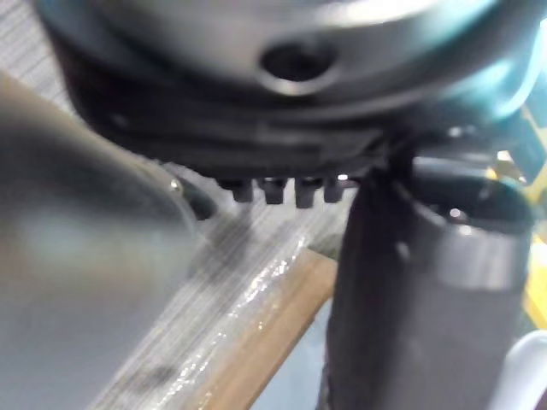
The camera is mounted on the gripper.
Depth of the spot at x=250, y=65 from the viewer in metres? Just the number. 0.044
Depth of the spot at x=264, y=292 from the viewer in metres? Just the number. 0.627
Depth of the spot at x=528, y=338 from the viewer in metres? Just the number. 0.208
